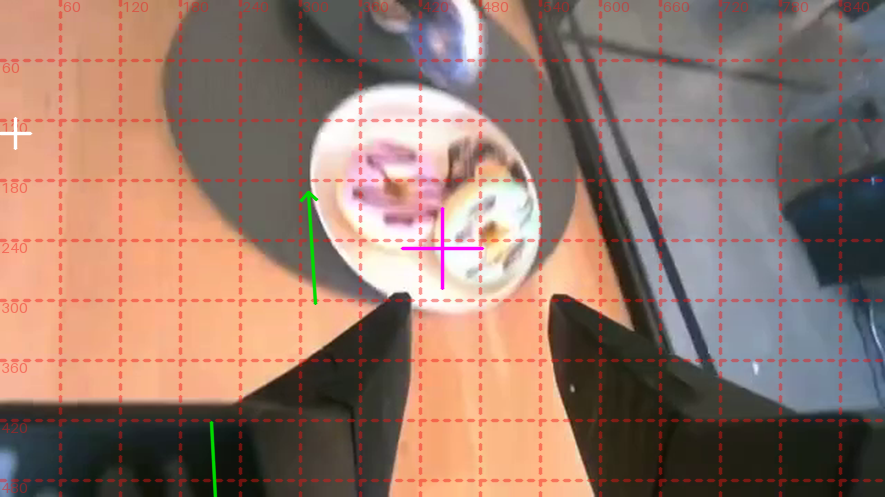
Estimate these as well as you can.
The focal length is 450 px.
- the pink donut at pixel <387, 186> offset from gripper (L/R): 5.3 cm to the left
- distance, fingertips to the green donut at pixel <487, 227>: 22.3 cm
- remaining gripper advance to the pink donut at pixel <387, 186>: 22.7 cm
